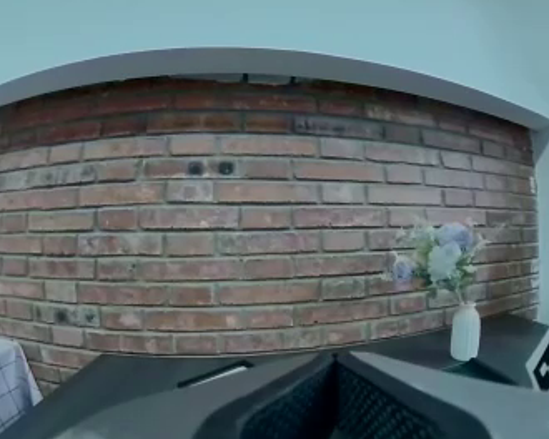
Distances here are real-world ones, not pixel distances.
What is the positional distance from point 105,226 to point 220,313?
1.107 ft

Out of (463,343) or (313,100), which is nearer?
(463,343)

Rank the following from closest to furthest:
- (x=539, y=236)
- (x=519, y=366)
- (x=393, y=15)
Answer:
(x=519, y=366) → (x=393, y=15) → (x=539, y=236)

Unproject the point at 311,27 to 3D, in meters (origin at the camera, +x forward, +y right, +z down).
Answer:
(0.465, 0.065, -0.417)

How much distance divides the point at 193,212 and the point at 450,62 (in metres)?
0.728

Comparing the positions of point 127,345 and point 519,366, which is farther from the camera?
point 127,345

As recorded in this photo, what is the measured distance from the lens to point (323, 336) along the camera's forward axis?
0.560m

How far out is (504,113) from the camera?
21.50 inches

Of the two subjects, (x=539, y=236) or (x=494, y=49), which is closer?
(x=494, y=49)

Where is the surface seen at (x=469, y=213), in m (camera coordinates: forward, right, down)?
(0.595, 0.566, -0.020)

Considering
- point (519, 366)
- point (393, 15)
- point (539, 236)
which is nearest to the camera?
point (519, 366)

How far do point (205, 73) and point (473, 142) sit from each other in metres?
0.789

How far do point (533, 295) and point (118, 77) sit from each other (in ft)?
4.694

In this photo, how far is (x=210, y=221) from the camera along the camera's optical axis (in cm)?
57.1

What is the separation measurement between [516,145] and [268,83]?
2.841ft

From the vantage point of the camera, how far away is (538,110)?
0.486m

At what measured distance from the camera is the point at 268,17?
463 mm

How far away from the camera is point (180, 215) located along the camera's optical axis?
57.0 cm

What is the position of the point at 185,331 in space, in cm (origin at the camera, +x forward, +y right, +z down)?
(55.2, -21.1, 25.5)

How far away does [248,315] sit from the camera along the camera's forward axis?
1.836ft

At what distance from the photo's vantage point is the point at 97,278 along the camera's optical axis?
55.3 centimetres

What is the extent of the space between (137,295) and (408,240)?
675 mm

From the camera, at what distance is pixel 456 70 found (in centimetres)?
47.4
